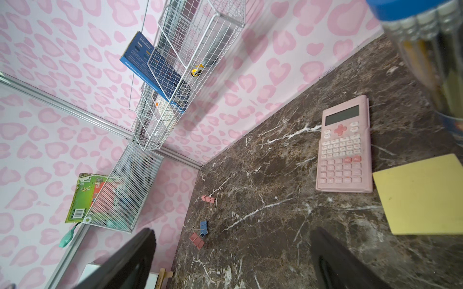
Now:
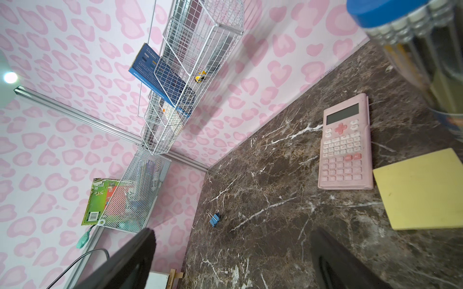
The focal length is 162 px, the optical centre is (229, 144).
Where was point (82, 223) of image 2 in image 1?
[66, 221]
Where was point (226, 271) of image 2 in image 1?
[218, 271]
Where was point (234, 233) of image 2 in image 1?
[228, 232]
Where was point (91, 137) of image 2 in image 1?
[77, 130]
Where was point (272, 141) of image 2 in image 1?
[268, 141]
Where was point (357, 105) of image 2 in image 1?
[357, 106]
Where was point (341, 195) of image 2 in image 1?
[339, 197]
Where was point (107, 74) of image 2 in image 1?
[97, 63]
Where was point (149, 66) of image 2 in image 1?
[142, 56]
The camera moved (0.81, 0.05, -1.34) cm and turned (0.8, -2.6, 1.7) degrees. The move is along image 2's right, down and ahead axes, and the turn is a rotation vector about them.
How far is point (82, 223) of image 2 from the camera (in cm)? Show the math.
Match in image 1: (66, 221)
Lens distortion: small, but non-square pixels can throw off triangulation
Depth ≈ 62.7 cm
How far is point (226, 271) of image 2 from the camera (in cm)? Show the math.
Match in image 1: (218, 271)
Lens distortion: small, but non-square pixels can throw off triangulation
Depth ≈ 46.0 cm
